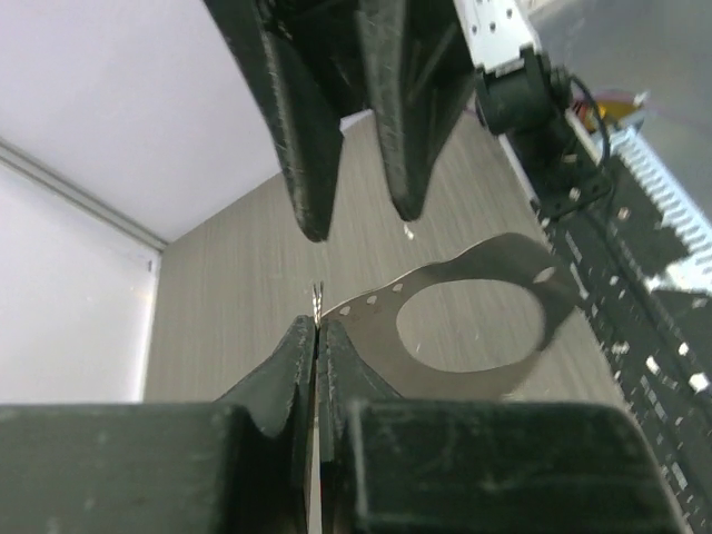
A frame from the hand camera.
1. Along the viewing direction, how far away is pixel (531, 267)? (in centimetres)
53.9 centimetres.
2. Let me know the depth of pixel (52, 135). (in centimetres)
81.2 centimetres.
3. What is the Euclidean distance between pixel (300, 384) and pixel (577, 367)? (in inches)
17.3 inches.
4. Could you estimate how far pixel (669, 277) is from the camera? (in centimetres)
45.9 centimetres.
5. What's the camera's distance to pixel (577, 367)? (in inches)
18.4 inches.
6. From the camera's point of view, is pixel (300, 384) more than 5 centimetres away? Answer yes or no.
Yes.
